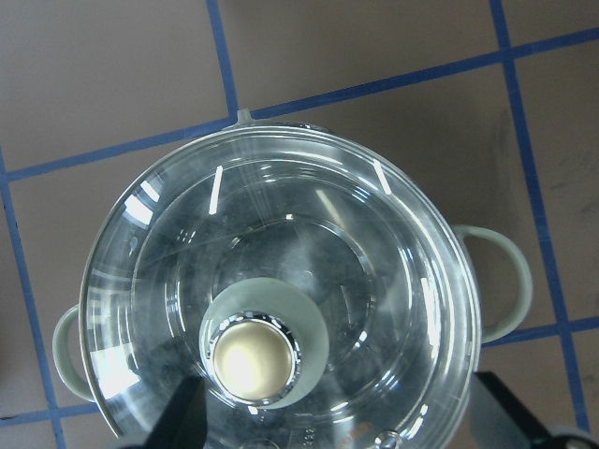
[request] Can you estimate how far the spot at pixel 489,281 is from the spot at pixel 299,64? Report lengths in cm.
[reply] 25.5
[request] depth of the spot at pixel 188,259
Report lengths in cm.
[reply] 31.8
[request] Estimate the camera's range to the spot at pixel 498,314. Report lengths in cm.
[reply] 37.5
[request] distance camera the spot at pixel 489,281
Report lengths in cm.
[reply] 37.5
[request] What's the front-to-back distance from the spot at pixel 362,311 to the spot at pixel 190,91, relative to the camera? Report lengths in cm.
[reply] 7.1
